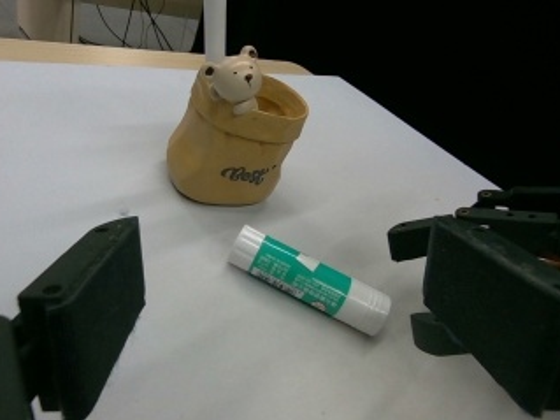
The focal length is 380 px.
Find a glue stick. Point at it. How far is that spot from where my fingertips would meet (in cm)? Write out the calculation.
Where the fingertips would meet: pixel (286, 236), depth ≈ 11.4 cm
Glue stick: pixel (309, 280), depth ≈ 21.8 cm
Ahead = object depth − fingertip depth = 21.8 − 11.4 = 10.4 cm
Right of the fingertips ≈ 2.2 cm
Down from the fingertips ≈ 3.2 cm
Straight-line distance = √(ahead² + right² + down²) = √(10.4² + 2.2² + 3.2²) = 11.1 cm
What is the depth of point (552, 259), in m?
0.196
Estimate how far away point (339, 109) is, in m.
0.518
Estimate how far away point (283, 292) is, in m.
0.233
